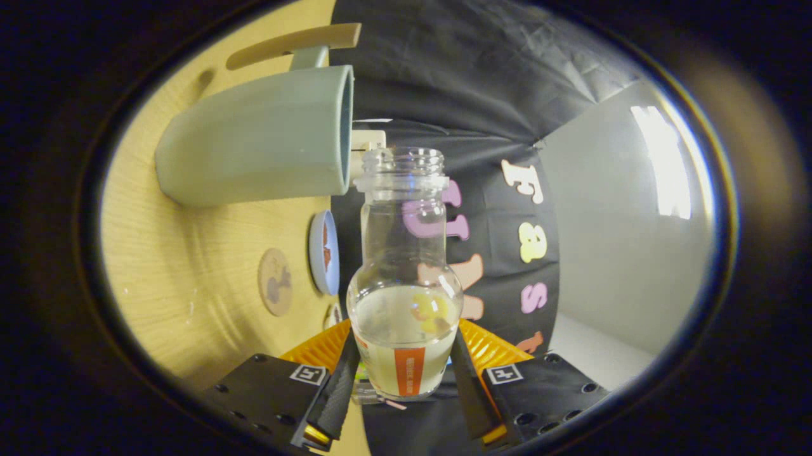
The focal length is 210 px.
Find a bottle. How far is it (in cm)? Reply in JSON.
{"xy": [404, 292], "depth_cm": 8.8}
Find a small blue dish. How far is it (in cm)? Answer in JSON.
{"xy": [325, 282], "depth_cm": 32.0}
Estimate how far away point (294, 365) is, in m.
0.06
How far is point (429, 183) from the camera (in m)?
0.08
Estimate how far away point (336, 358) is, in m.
0.08
